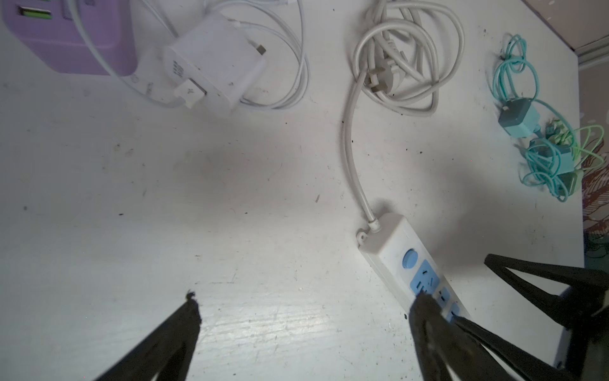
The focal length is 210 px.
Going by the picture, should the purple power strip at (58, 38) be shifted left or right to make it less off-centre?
Right
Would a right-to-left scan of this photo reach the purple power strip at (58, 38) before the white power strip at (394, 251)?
No
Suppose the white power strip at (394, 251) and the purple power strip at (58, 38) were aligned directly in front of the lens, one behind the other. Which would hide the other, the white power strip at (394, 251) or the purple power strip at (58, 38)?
The purple power strip
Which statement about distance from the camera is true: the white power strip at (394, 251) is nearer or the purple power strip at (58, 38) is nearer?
The purple power strip is nearer
